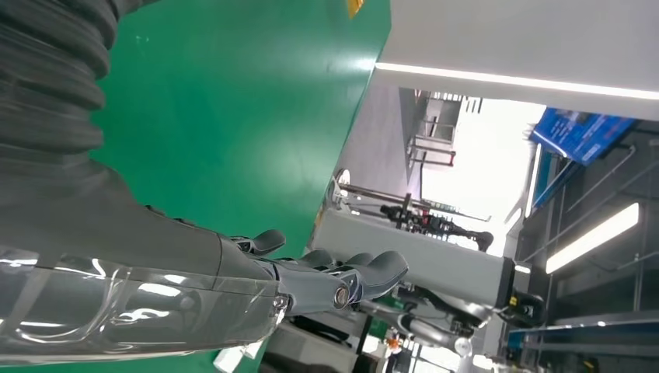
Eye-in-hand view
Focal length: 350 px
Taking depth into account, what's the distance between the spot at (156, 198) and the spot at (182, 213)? 5.2 centimeters
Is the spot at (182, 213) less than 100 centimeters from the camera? Yes
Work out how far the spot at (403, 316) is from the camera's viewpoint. 192.3 centimeters
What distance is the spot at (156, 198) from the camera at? 41.5 centimeters
